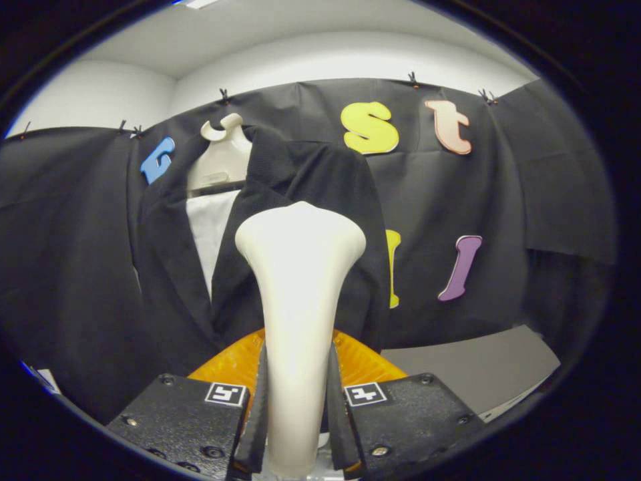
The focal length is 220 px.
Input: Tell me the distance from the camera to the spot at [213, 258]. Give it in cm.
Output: The z-distance from the camera to the spot at [213, 258] is 24.0 centimeters.
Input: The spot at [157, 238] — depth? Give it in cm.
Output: Seen from the camera, the spot at [157, 238] lies at a depth of 23.1 centimeters.
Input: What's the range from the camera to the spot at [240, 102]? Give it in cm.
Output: The estimated depth of the spot at [240, 102] from the camera is 64.7 centimeters.
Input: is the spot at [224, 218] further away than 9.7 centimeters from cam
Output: Yes
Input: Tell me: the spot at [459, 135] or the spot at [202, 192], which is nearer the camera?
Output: Between the spot at [459, 135] and the spot at [202, 192], the one closer to the camera is the spot at [202, 192].
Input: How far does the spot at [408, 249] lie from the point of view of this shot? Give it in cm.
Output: In camera coordinates, the spot at [408, 249] has a depth of 64.3 centimeters.
